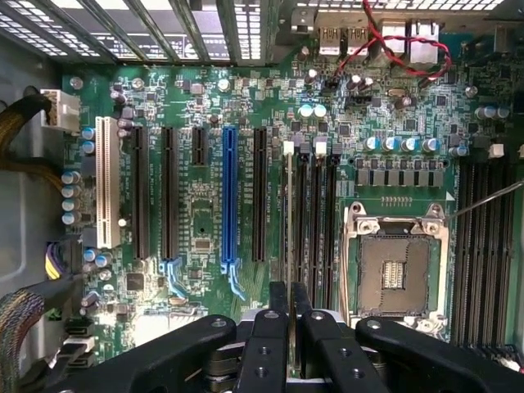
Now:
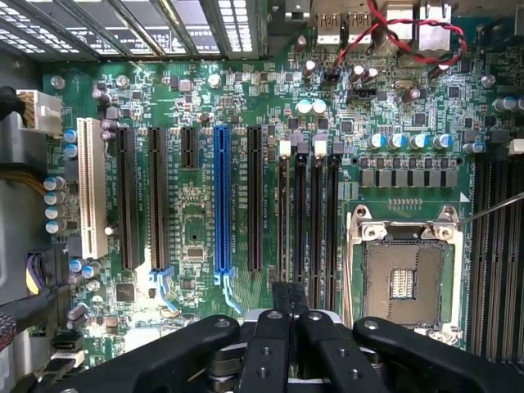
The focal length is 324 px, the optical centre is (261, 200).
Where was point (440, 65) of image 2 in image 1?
[428, 77]
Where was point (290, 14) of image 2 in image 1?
[295, 27]
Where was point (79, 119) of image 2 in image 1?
[97, 118]
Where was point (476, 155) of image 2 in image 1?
[460, 158]
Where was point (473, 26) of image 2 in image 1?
[458, 42]
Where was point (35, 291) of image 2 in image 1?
[55, 276]
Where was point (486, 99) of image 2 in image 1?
[470, 108]
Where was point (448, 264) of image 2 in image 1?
[435, 257]
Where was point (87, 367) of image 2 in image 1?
[96, 352]
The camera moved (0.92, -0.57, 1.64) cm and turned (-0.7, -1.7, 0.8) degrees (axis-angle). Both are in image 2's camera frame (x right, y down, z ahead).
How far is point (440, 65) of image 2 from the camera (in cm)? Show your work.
Same point in image 1: (428, 77)
Lens distortion: small
With the camera's turn undone = (428, 77) rotated by (0.7, 1.7, -0.8) degrees = (439, 68)
Parallax in y = 68 - 65 = 3 px, too small to triangulate
Depth: about 18.6 cm
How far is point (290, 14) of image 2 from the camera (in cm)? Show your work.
Same point in image 1: (295, 27)
Lens distortion: small
With the camera's turn undone = (295, 27) rotated by (0.7, 1.7, -0.8) degrees = (303, 21)
Parallax in x = 303 - 290 = 13 px
Pixels from centre = 303 - 261 = 42 px
Depth = (focal length * move right - pixels from centre * move ahead) / parallax = (324 * 0.92 - 42 * 1.64) / 13 = (298.08 - 68.88) / 13 = 229.2 / 13 = 17.6 cm
